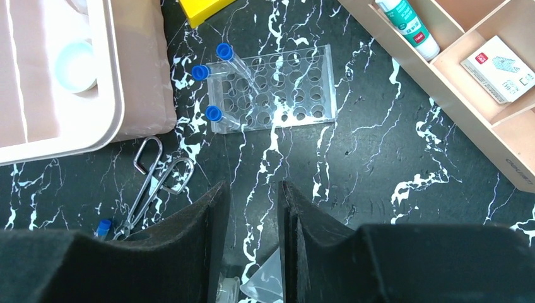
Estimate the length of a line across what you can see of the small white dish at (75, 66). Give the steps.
Real size ≈ 6.0 cm
Opposite edges: (69, 44), (81, 92)
Size in pixels = sqrt((81 - 69)^2 + (92 - 44)^2) = 49 px
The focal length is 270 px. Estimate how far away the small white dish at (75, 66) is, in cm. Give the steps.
Depth = focal length * real size / size in pixels = 270 * 6.0 / 49 = 33.1 cm
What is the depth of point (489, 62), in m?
0.243
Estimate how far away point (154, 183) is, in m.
0.340
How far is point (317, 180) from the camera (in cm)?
31.0
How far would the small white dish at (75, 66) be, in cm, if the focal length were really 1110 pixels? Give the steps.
Depth = focal length * real size / size in pixels = 1110 * 6.0 / 49 = 135.9 cm
